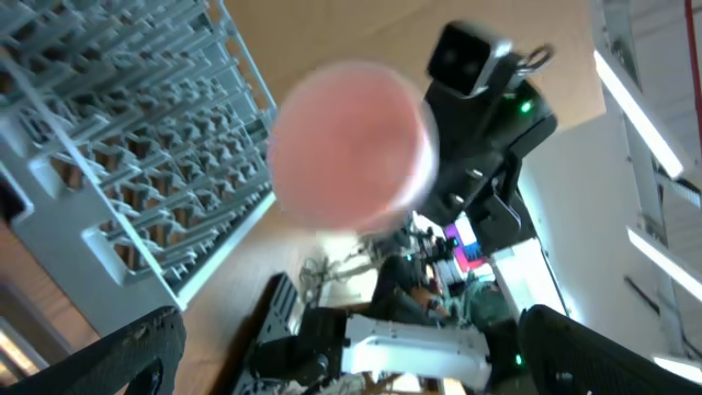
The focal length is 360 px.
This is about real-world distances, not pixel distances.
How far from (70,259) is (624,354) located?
0.408m

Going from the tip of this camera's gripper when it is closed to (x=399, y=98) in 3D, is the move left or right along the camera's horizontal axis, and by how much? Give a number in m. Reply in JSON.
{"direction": "right", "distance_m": 0.019}

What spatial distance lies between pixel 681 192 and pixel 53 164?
4.035 meters

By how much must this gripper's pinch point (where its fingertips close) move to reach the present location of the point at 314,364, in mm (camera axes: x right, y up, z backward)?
(-50, -183, -366)

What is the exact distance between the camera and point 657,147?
2677 millimetres

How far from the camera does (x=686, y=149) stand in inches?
113.69

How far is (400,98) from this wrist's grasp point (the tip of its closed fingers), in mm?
89

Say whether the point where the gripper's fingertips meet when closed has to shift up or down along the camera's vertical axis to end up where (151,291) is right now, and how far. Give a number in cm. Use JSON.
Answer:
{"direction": "down", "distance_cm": 5.4}

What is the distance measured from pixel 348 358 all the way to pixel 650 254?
13.007 feet

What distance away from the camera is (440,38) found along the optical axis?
255 millimetres

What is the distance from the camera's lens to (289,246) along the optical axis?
795 millimetres

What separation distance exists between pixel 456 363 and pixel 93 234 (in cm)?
43.9

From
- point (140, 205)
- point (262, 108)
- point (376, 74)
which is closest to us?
point (376, 74)

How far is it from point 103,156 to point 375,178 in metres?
0.421

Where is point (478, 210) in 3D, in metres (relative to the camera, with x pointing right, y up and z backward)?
(0.123, -0.012, -0.351)

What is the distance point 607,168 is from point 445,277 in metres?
2.153

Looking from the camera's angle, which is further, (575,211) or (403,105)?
(575,211)

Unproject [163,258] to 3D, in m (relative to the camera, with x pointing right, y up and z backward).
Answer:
(-0.239, -0.076, -0.446)

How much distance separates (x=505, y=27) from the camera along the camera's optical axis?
0.792 meters

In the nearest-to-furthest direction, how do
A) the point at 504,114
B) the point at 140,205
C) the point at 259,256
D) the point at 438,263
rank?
the point at 504,114, the point at 140,205, the point at 259,256, the point at 438,263

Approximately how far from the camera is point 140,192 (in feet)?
1.484

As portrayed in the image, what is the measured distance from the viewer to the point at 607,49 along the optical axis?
9.817 feet

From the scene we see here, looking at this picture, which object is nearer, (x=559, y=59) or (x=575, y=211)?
(x=559, y=59)

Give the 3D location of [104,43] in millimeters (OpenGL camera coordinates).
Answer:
(-331, 205, -469)

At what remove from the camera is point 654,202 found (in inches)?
128.00

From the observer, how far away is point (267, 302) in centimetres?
64.1

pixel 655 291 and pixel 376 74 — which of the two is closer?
pixel 376 74
